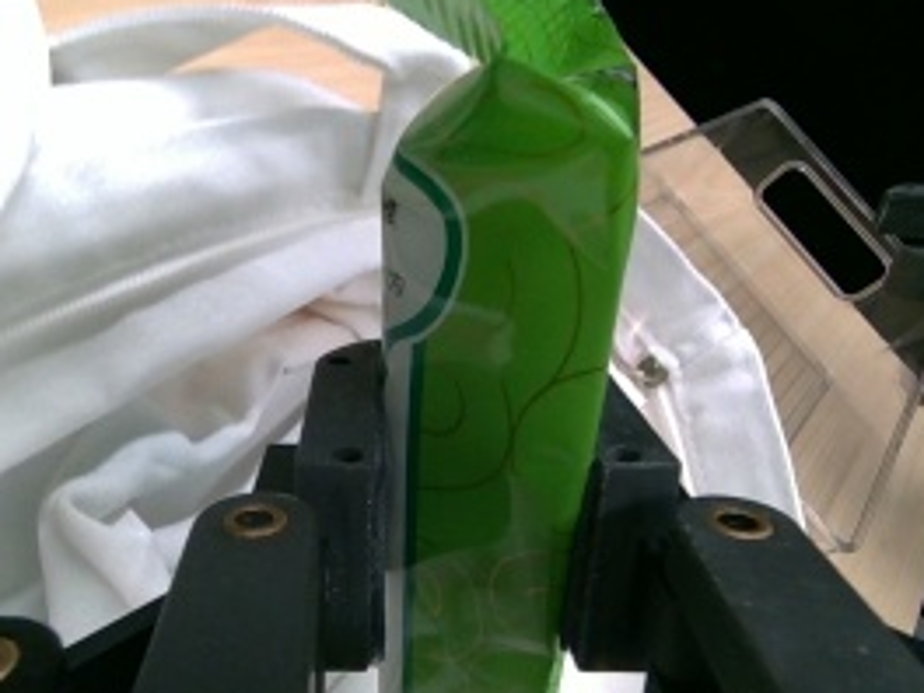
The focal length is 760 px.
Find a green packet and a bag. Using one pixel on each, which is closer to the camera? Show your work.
Green packet: pixel (512, 176), depth ≈ 6.9 cm
Bag: pixel (19, 281), depth ≈ 15.2 cm
Comparison: 6.9 < 15.2
Answer: green packet
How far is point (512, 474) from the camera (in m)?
0.082
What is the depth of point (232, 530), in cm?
7.5
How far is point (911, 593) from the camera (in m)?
0.397
